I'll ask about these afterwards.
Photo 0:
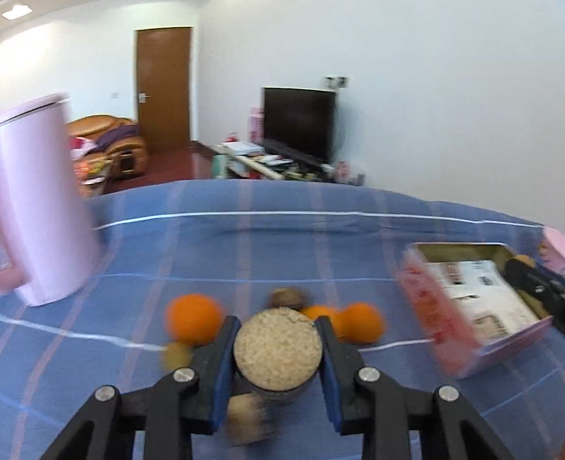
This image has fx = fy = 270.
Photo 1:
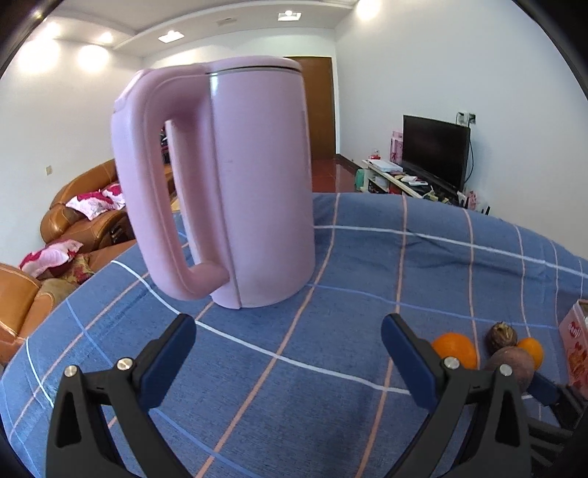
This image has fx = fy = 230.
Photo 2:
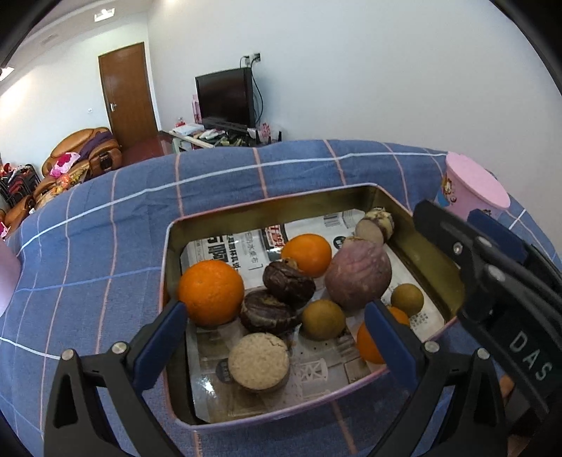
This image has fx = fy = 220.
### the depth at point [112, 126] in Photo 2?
Close to 2.59 metres.

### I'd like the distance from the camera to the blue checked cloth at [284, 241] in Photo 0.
It's roughly 0.32 metres from the lens.

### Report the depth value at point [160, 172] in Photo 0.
Somewhere near 2.94 metres.

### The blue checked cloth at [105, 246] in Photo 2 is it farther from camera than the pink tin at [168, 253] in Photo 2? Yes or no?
yes

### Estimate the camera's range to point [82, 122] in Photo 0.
Roughly 2.66 metres.

